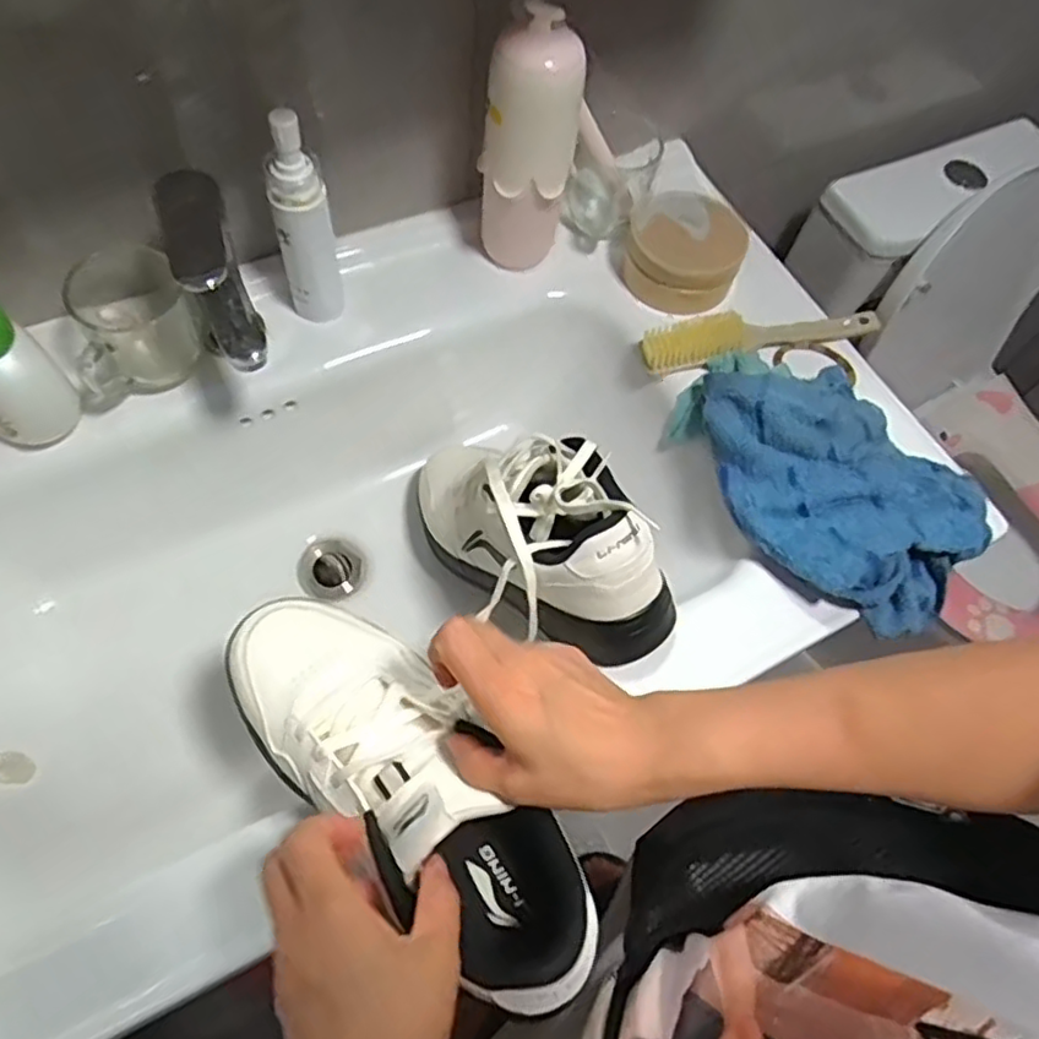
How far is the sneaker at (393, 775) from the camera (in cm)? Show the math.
Opposite edges: (264, 602), (573, 1000)
Real size parallel to the image plane ≈ 28.1 cm
Size in pixels = sqrt((573 - 264)^2 + (1000 - 602)^2) = 504 px
Focal length ≈ 750 px
Depth = focal length * real size / size in pixels = 750 * 28.1 / 504 = 41.8 cm
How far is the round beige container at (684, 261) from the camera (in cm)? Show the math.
Opposite edges: (622, 250), (748, 250)
Real size parallel to the image plane ≈ 11.6 cm
Size in pixels = 748 - 622 = 126 px
Depth = focal length * real size / size in pixels = 750 * 11.6 / 126 = 69.0 cm
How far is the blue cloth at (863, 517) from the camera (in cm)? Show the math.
Opposite edges: (703, 379), (947, 581)
Real size parallel to the image plane ≈ 25.0 cm
Size in pixels = sqrt((947 - 703)^2 + (581 - 379)^2) = 317 px
Depth = focal length * real size / size in pixels = 750 * 25.0 / 317 = 59.1 cm
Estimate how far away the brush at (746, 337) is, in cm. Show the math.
Opposite edges: (641, 358), (876, 314)
Real size parallel to the image plane ≈ 21.1 cm
Size in pixels = sqrt((876 - 641)^2 + (358 - 314)^2) = 239 px
Depth = focal length * real size / size in pixels = 750 * 21.1 / 239 = 66.2 cm
